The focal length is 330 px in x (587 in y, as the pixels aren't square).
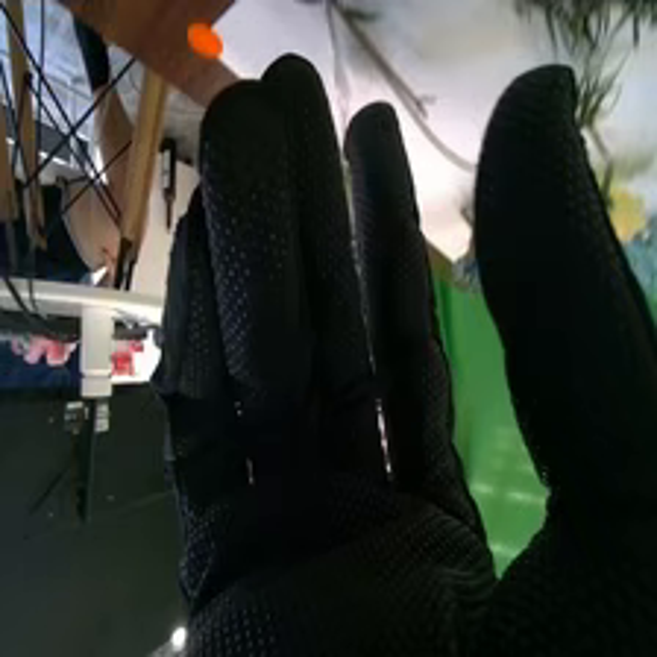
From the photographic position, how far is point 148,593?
2.477 feet

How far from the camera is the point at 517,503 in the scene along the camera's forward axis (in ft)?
3.90

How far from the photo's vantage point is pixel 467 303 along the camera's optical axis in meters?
1.33

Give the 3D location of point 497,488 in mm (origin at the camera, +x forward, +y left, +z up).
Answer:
(1240, -622, -344)

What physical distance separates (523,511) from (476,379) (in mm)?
307

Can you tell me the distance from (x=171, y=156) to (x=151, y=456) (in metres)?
1.46

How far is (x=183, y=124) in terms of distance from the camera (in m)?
1.86

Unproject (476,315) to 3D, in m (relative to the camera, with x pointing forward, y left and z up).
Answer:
(1.310, -0.574, 0.024)

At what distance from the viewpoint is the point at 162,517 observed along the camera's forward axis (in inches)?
31.22

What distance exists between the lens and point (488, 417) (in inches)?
50.17

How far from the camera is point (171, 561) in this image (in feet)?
2.64

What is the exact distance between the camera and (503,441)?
1.24 metres

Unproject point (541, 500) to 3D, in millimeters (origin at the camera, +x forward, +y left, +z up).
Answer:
(1138, -725, -339)

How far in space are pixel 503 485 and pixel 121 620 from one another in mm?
1209

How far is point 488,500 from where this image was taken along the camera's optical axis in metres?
1.26
